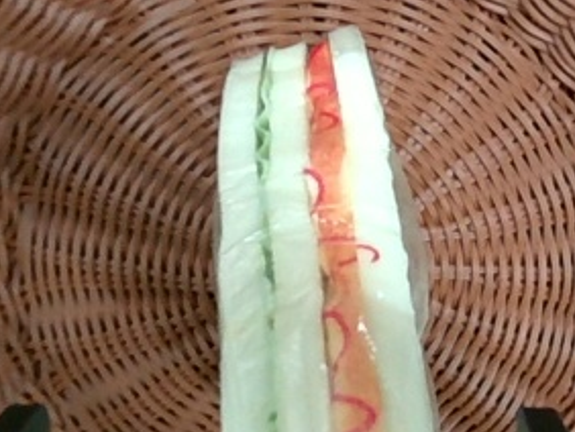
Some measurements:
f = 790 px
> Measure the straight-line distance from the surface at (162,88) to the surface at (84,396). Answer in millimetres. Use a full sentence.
The distance separating the surface at (162,88) and the surface at (84,396) is roughly 117 mm.
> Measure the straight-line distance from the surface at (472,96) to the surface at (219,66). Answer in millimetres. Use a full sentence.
The distance separating the surface at (472,96) and the surface at (219,66) is roughly 90 mm.
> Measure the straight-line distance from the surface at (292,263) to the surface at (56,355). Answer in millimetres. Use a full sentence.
The distance separating the surface at (292,263) and the surface at (56,355) is roughly 138 mm.
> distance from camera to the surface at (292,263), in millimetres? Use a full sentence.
Measured from the camera, the surface at (292,263) is 197 mm away.
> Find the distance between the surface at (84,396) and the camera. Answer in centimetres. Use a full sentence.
The estimated depth of the surface at (84,396) from the camera is 30.1 cm.
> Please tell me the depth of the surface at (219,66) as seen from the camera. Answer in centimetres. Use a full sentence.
The surface at (219,66) appears at a camera distance of 28.1 cm.
